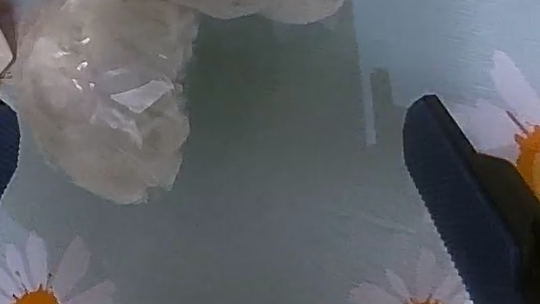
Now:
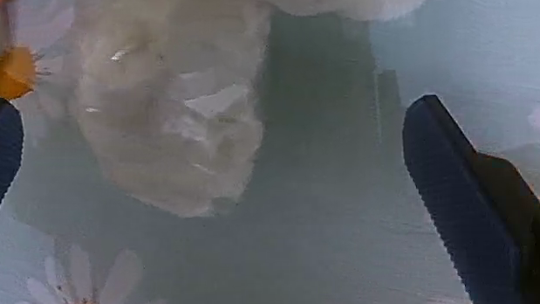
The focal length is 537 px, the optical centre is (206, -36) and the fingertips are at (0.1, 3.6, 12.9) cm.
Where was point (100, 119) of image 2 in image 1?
[43, 113]
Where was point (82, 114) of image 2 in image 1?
[28, 108]
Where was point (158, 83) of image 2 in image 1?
[90, 80]
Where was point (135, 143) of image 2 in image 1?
[73, 135]
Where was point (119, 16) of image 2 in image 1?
[60, 20]
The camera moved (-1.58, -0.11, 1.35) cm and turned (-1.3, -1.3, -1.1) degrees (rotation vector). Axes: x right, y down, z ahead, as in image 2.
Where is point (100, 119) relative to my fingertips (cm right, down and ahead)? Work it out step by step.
In image 1: (43, 113)
Lens distortion: too large to triangulate
Depth by eye ≈ 12.0 cm
Right of the camera ≈ -2.5 cm
Down from the camera ≈ 3.6 cm
Offset = (right, down, depth) - fingertips = (-2.5, 3.6, 12.0) - (0.1, 3.6, 12.9) = (-2.6, 0.0, -0.9) cm
Would the fingertips close on that exact spot? maybe
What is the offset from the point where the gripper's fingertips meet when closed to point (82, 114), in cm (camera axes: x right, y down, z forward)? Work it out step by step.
In image 1: (28, 108)
Lens distortion: too large to triangulate
Depth by eye ≈ 12.5 cm
Right of the camera ≈ -3.0 cm
Down from the camera ≈ 3.6 cm
Offset = (right, down, depth) - fingertips = (-3.0, 3.6, 12.5) - (0.1, 3.6, 12.9) = (-3.1, 0.0, -0.4) cm
Would the fingertips close on that exact spot? maybe
